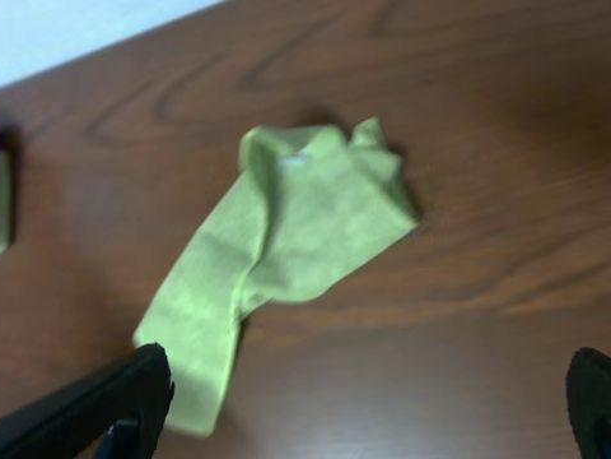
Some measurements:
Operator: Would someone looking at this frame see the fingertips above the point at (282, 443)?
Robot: yes
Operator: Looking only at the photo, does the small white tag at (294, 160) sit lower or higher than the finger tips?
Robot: higher
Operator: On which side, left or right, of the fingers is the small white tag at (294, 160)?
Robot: left
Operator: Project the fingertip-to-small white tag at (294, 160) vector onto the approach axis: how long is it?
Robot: 25.6 centimeters
